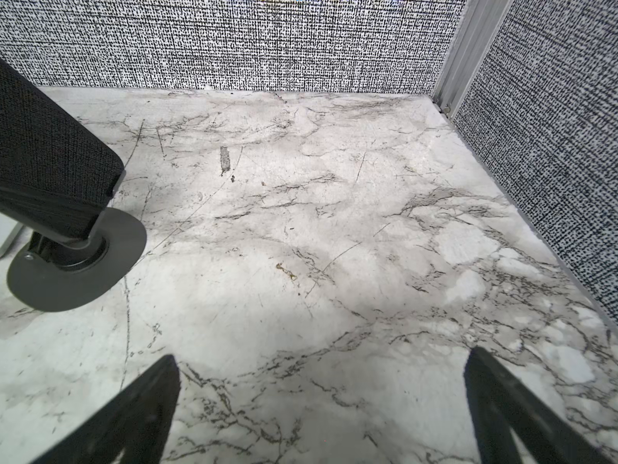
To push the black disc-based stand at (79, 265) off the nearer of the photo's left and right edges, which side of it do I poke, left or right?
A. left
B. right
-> B
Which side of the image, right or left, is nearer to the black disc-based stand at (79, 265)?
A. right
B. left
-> B
